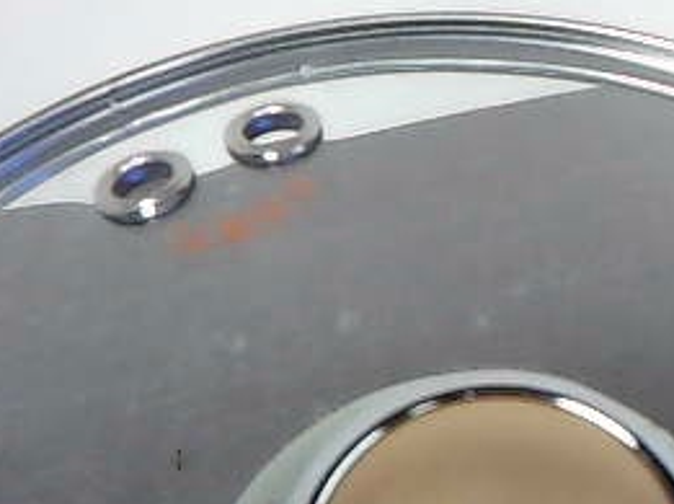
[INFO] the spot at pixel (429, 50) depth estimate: 7.3 in
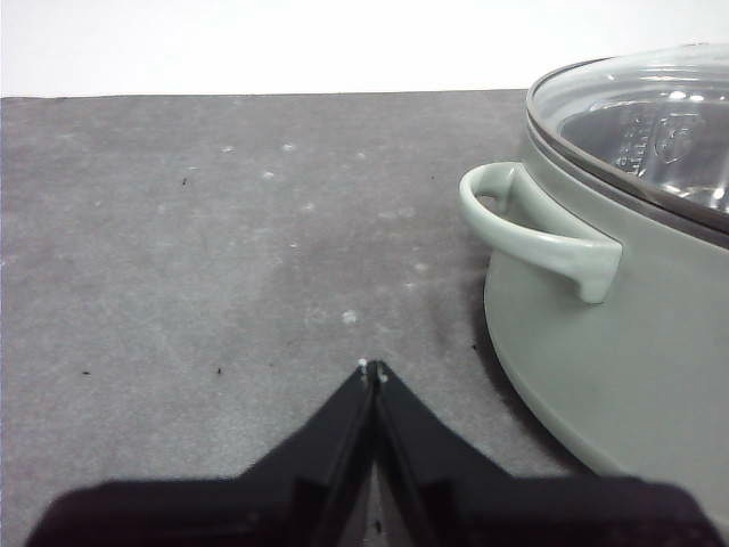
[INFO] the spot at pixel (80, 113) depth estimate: 25.6 in
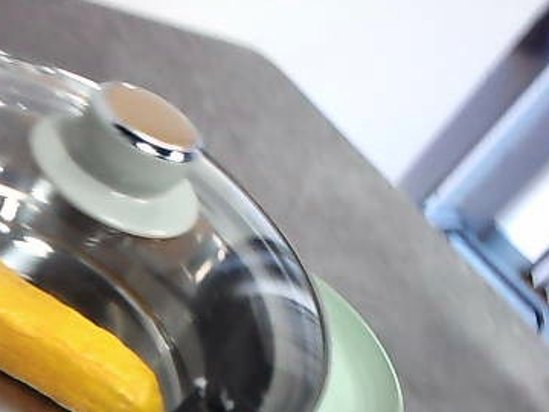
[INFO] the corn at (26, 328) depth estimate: 11.7 in
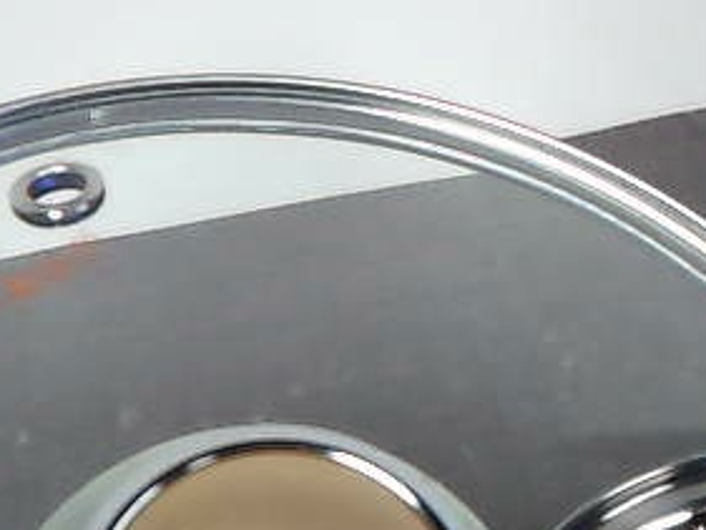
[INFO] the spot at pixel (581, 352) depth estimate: 26.9 in
